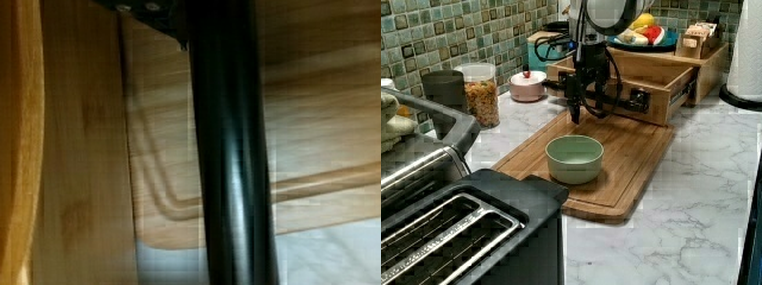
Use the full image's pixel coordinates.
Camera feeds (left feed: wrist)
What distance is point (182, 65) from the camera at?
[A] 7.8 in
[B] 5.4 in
A
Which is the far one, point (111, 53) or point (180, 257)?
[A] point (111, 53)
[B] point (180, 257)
B
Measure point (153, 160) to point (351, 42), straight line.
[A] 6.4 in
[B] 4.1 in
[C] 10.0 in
B
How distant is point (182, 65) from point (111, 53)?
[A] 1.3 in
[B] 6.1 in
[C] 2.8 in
A
